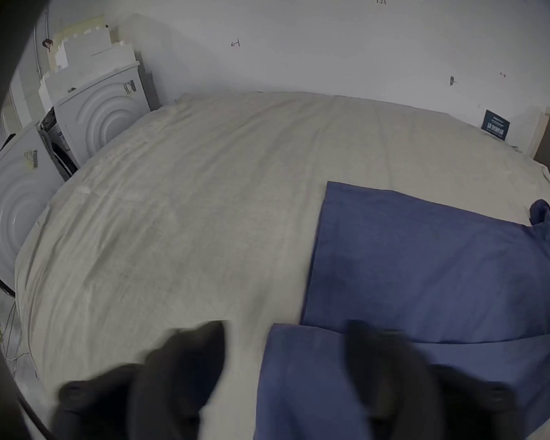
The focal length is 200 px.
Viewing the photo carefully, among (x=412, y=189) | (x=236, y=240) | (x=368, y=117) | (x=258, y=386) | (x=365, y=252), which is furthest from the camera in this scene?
(x=368, y=117)

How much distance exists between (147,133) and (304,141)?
54.9 centimetres

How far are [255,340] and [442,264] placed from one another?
20.9 centimetres

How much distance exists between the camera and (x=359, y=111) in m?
0.52

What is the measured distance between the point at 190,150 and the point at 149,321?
35.0cm

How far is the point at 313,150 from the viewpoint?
1.114ft

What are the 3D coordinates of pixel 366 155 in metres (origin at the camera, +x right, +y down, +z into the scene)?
(0.158, -0.116, 0.320)

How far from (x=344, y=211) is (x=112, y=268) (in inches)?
12.33

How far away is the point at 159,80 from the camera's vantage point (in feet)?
3.07

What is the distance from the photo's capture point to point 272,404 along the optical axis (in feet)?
0.35

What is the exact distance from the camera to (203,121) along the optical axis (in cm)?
53.7

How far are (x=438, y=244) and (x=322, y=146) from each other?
25.2cm

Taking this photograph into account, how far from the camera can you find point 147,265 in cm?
21.0

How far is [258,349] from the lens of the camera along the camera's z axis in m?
0.14

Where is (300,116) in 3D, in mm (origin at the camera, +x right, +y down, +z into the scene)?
(63, -271, 480)

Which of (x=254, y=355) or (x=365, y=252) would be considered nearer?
(x=254, y=355)

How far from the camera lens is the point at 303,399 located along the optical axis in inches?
4.18

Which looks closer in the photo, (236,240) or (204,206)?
(236,240)

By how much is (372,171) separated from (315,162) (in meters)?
0.09

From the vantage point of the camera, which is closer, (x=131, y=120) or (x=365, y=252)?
(x=365, y=252)

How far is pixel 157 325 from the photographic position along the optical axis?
16.1 centimetres

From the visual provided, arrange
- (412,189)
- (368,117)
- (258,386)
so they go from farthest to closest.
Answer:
(368,117) > (412,189) > (258,386)

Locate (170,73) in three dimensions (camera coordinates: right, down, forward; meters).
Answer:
(-0.623, -0.871, 0.893)
